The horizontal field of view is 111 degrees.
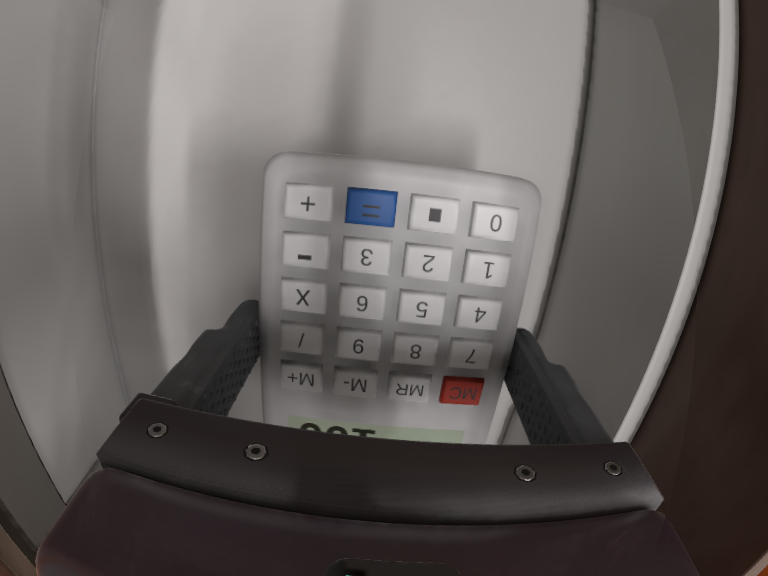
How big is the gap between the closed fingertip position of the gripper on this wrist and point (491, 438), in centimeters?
18.3

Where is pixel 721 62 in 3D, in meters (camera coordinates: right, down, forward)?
(0.123, -0.083, 0.091)

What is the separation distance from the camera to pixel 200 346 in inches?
4.65

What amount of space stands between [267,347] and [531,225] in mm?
109

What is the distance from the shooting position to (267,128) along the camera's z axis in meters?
0.211

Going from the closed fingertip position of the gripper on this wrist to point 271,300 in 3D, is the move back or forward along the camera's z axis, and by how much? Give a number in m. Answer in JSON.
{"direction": "back", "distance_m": 0.019}

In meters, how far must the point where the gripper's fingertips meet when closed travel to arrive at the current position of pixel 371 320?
0.019

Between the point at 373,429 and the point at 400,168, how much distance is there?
4.15 inches

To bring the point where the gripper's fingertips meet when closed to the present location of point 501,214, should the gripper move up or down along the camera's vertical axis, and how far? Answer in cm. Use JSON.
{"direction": "up", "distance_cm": 4.5}

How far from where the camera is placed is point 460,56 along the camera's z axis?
0.638 ft

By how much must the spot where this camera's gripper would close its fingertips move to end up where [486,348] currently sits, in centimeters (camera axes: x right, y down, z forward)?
(3.8, 0.3, -1.6)

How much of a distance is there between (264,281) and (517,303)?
0.310 ft

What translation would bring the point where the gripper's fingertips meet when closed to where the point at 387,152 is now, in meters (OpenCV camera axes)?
(0.001, -0.096, 0.053)

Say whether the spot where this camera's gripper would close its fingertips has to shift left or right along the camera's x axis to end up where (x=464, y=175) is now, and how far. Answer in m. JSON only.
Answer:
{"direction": "right", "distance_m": 0.026}

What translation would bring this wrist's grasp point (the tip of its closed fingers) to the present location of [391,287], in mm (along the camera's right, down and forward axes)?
(2, -20, -21)

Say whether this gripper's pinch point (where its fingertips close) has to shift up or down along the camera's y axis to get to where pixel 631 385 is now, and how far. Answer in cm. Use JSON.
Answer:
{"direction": "down", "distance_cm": 2.3}

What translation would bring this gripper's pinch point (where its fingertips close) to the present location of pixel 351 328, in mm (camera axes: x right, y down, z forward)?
(-13, -5, -16)

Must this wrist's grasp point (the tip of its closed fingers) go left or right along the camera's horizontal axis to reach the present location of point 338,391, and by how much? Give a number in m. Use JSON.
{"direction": "left", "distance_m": 0.019}

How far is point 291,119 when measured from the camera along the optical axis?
209 mm

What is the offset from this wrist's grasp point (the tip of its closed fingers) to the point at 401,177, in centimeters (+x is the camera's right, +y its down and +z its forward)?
(0.5, -5.7, -3.3)
